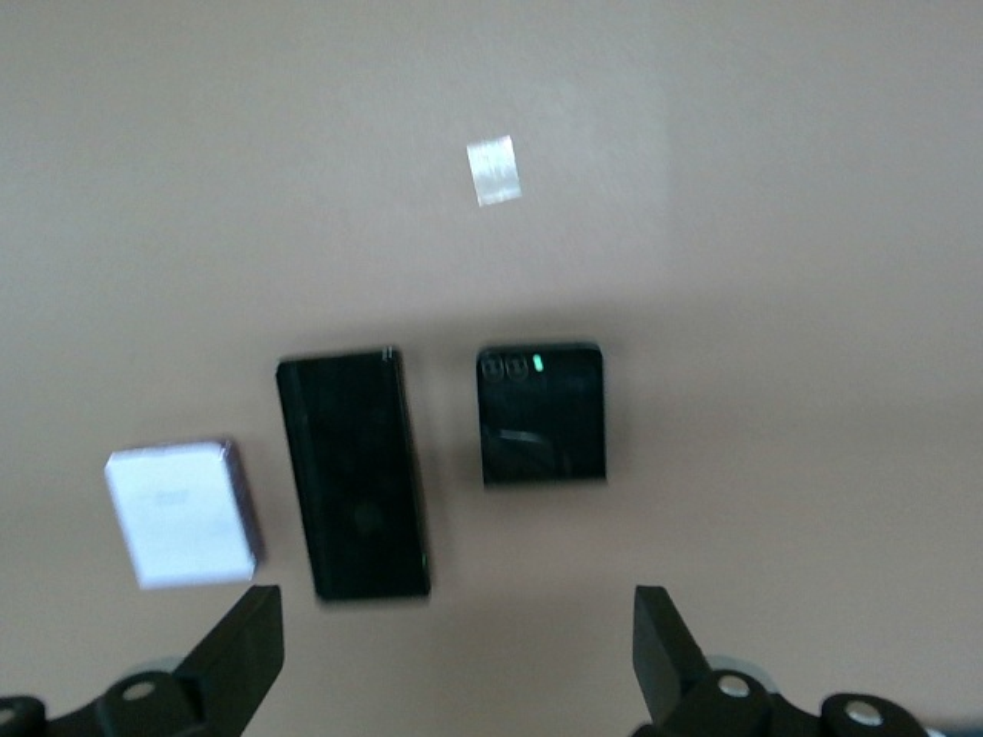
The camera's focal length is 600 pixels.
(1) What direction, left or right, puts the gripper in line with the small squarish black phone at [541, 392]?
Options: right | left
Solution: right
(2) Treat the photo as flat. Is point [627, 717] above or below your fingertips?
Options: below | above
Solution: below
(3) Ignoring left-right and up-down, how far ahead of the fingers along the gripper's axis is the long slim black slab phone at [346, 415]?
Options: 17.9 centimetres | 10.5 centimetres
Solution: 17.9 centimetres
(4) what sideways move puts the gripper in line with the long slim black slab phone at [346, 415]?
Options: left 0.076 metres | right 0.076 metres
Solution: left 0.076 metres
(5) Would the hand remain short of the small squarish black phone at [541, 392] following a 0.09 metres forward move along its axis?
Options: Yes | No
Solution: Yes
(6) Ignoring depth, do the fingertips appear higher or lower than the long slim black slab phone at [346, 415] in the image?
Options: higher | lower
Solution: lower
